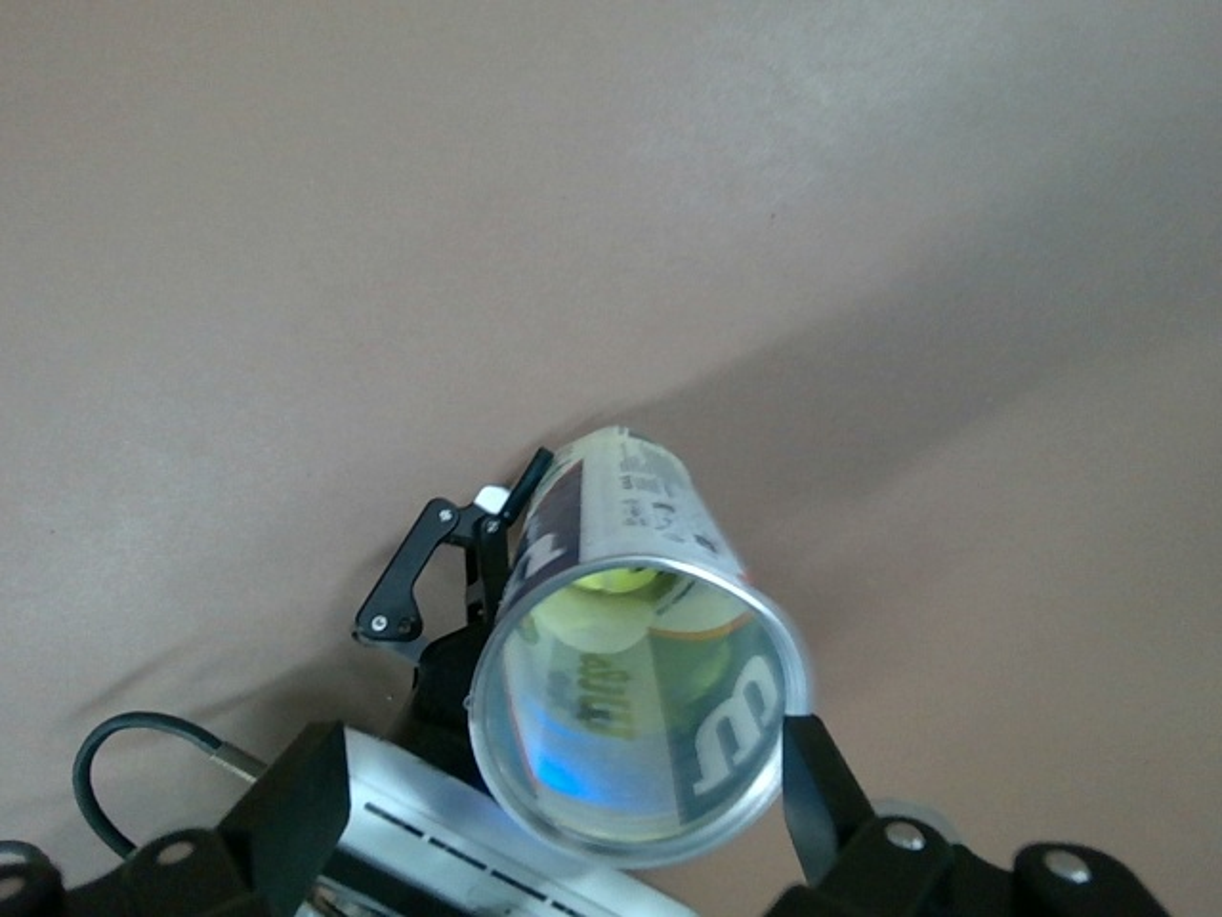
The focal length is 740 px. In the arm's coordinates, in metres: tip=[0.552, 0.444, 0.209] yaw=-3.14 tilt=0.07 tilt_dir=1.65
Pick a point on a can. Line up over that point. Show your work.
Can: pixel (638, 682)
Going straight down, the gripper lands at: (587, 504)
Gap right in the image ≈ 0.018 m
Gap up in the image ≈ -0.017 m
Image right, in the arm's axes = (cos(yaw), sin(yaw)) = (cos(-3.14), sin(-3.14)) = (-1.000, -0.002)
Image up, in the arm's axes = (-sin(yaw), cos(yaw)) = (0.002, -1.000)
Move = gap right × image right + gap up × image up = 0.018 × (-1.000, -0.002) + (-0.017) × (0.002, -1.000) = (-0.018, 0.017) m
Goal = tip + move = (0.552, 0.444) + (-0.018, 0.017) = (0.534, 0.461) m
Length of the move = √((-0.018)² + 0.017²) = 0.025 m
Already lined up (within 0.02 m)? 0.025 ≥ 0.02, so no
